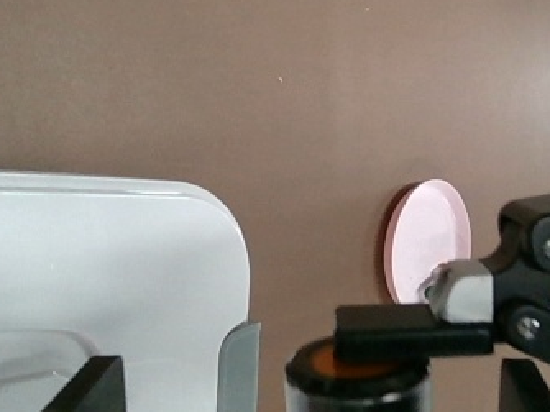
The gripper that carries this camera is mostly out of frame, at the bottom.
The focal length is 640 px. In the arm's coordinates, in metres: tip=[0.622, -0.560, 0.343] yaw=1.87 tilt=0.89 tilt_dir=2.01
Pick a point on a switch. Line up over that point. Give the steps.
Switch: pixel (355, 389)
Going straight down, the gripper lands at: (1, 301)
Error right in the image ≈ 0.015 m
Error up in the image ≈ -0.003 m
Image right, in the arm's axes = (cos(yaw), sin(yaw)) = (cos(1.87), sin(1.87)) = (-0.295, 0.956)
Image up, in the arm's axes = (-sin(yaw), cos(yaw)) = (-0.956, -0.295)
Move = error right × image right + error up × image up = 0.015 × (-0.295, 0.956) + (-0.003) × (-0.956, -0.295) = (-0.002, 0.015) m
Target = tip + move = (0.622, -0.560) + (-0.002, 0.015) = (0.620, -0.545) m
Distance to move = √((-0.002)² + 0.015²) = 0.015 m
Already lined up (within 0.02 m)? 0.015 < 0.02, so yes
